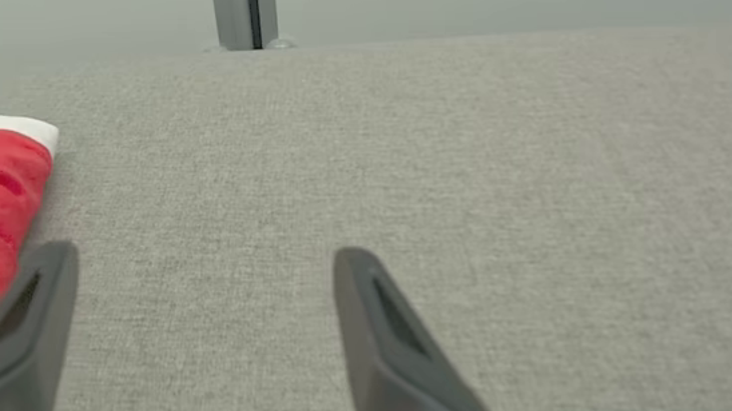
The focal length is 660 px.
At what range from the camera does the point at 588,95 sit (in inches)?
13.06

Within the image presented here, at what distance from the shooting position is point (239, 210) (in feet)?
0.823

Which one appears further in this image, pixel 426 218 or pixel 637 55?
pixel 637 55

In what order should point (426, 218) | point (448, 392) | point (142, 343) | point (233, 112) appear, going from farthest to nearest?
point (233, 112)
point (426, 218)
point (142, 343)
point (448, 392)

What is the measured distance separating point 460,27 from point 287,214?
498 millimetres

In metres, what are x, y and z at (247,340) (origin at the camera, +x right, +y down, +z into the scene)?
(-0.036, 0.042, 0.199)

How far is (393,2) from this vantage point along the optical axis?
680mm

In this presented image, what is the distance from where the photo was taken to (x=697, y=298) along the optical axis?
0.223m

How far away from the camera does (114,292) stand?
21.2 centimetres

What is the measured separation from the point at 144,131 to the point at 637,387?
227mm

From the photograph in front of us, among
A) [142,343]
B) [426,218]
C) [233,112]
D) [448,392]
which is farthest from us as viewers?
[233,112]

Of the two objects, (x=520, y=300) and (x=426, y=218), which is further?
(x=426, y=218)

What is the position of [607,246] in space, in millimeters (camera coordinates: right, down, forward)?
(78, 14, 241)

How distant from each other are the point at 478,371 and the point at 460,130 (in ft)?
0.440

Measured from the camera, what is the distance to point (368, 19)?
69.0 centimetres

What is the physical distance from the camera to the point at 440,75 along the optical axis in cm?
35.7

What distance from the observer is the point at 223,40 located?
684 millimetres

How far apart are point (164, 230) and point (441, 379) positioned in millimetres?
177

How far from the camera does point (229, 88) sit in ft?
1.142

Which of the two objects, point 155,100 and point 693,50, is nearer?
point 155,100

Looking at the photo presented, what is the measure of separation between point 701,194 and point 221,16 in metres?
0.523

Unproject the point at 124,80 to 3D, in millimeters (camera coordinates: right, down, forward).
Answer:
(-141, -75, 367)

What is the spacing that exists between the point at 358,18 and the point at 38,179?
0.498 m
